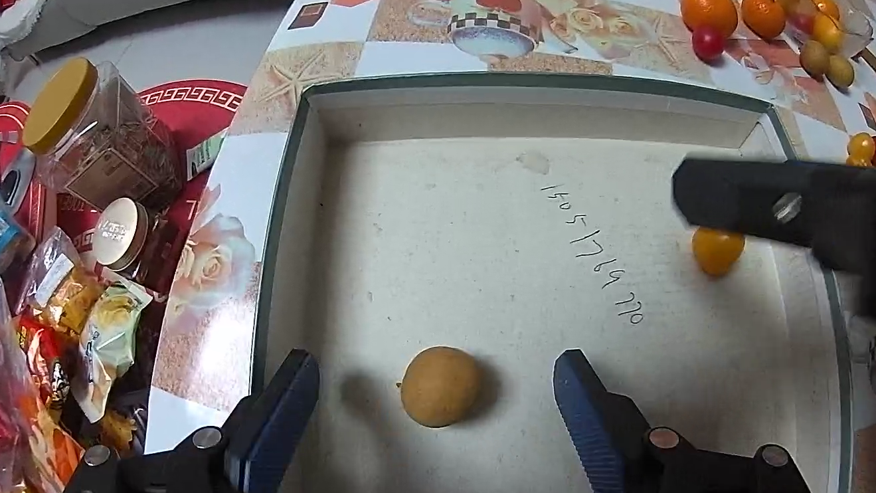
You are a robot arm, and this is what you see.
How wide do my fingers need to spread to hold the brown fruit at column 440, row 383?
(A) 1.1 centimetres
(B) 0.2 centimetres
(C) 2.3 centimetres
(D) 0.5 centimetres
(C)
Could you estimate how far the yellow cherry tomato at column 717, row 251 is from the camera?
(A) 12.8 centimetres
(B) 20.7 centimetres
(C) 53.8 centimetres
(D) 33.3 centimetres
(A)
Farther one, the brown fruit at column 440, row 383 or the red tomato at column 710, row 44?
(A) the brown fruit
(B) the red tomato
(B)
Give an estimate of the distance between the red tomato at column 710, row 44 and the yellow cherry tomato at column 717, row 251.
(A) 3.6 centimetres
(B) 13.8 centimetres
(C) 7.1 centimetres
(B)
